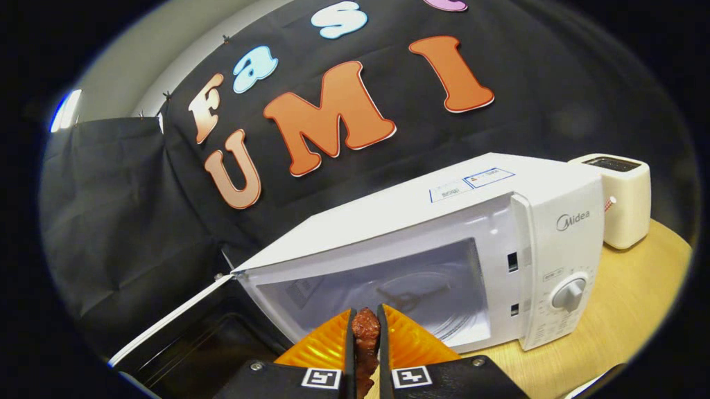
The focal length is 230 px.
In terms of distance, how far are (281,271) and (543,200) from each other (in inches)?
8.92

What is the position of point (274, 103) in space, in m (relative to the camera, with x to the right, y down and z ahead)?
(-0.260, -0.352, 0.613)

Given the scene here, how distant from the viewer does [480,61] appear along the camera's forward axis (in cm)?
42.1

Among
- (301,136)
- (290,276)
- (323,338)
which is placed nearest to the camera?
(323,338)

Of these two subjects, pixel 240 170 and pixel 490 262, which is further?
pixel 240 170

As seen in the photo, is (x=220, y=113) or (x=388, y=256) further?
(x=220, y=113)

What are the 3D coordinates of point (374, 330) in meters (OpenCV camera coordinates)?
(0.010, 0.078, 0.096)

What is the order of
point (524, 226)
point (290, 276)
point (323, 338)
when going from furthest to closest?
point (290, 276) > point (524, 226) > point (323, 338)

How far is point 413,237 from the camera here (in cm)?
15.3

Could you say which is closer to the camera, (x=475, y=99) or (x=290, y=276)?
(x=290, y=276)

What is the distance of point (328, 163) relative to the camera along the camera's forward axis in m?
0.618

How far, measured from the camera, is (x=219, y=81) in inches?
26.14

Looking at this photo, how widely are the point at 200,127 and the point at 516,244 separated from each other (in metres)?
1.069

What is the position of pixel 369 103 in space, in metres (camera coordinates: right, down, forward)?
(0.036, -0.293, 0.541)

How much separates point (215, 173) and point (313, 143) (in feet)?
1.528

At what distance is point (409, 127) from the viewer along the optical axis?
1.744ft

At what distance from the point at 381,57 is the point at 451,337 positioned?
71.7cm

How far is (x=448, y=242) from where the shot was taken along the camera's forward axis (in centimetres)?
15.0

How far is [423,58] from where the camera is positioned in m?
0.467

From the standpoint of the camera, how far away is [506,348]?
0.168 metres

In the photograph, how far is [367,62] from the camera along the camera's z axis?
509 mm

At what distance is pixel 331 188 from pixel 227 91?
0.620 meters

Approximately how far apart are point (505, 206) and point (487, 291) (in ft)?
0.309
